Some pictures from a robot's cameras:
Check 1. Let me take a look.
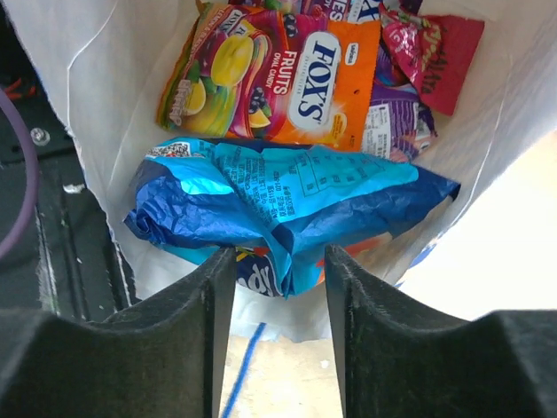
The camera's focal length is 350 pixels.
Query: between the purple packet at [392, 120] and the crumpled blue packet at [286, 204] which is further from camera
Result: the purple packet
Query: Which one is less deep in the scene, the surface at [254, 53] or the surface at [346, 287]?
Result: the surface at [346, 287]
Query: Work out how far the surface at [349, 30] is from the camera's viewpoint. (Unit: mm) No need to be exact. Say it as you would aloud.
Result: three hundred eighteen millimetres
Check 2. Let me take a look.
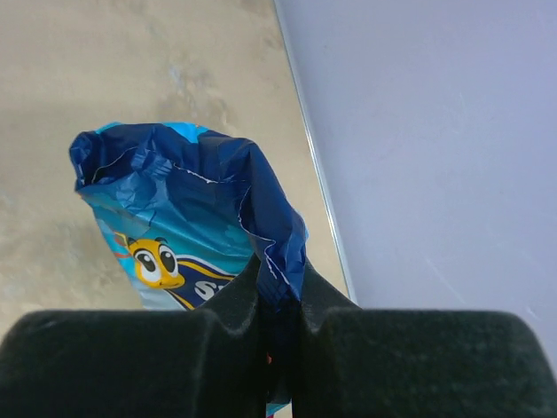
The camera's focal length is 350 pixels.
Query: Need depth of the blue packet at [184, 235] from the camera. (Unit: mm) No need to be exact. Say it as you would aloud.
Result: one hundred fifty-one millimetres
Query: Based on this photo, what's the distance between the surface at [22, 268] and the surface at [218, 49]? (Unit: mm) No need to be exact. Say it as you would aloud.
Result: two hundred seventy-seven millimetres
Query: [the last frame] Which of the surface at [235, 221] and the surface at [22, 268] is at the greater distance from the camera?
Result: the surface at [22, 268]
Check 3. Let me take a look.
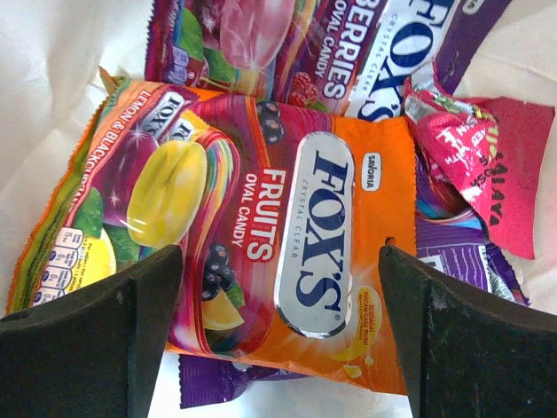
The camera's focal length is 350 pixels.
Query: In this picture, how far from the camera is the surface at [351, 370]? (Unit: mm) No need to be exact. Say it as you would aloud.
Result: one hundred forty-seven millimetres
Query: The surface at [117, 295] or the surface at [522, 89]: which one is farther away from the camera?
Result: the surface at [522, 89]
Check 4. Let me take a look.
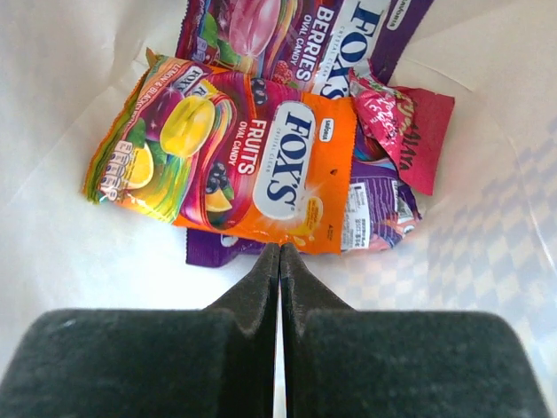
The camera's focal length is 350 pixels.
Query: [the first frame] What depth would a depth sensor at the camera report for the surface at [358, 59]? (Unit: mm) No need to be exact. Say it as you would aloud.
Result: three hundred eight millimetres
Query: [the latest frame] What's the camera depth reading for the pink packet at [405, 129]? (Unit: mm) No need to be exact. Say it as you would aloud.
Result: two hundred sixty-three millimetres
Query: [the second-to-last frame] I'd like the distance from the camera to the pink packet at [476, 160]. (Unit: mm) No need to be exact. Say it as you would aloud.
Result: one hundred sixty-five millimetres
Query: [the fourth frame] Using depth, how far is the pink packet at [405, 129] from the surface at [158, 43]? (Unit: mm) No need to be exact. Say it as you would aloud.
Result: two hundred six millimetres
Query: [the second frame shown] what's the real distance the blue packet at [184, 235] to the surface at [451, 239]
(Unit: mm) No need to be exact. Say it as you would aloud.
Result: three hundred five millimetres
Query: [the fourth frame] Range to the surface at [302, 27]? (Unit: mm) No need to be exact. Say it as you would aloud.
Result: two hundred fifty-eight millimetres
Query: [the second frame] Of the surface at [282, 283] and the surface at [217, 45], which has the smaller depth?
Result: the surface at [282, 283]
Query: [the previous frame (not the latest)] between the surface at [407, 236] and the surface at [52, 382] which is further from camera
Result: the surface at [407, 236]
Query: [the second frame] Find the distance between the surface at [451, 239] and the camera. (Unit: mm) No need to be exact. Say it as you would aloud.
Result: three hundred fifty-nine millimetres
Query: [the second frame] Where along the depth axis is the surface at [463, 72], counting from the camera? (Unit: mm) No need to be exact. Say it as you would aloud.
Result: three hundred twenty-nine millimetres
